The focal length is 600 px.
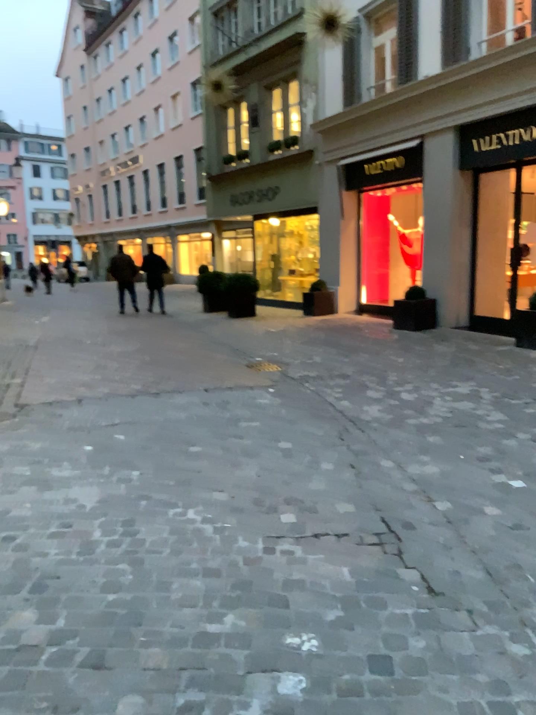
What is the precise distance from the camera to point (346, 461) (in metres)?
3.82

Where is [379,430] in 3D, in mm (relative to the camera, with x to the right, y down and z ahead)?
(842, 600, 4453)

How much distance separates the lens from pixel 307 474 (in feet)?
11.7

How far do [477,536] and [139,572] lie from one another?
154cm

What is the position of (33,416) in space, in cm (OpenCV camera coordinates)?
(-192, 55, 492)

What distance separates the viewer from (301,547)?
8.81 feet

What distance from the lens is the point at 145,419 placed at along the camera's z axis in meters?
4.76

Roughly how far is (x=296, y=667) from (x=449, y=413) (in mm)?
3253

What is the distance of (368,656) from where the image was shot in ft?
6.45

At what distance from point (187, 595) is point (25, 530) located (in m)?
1.03

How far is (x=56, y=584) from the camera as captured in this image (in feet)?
7.89

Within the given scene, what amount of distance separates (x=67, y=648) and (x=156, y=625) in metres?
0.30

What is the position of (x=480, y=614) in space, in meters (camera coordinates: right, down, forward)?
(0.79, 0.98, 2.20)

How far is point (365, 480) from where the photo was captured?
11.5 ft

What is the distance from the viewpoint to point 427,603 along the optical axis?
2.27 m

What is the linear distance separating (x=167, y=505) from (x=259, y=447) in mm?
1081

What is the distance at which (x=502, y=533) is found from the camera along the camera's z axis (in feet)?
9.19

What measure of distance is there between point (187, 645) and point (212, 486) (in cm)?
139
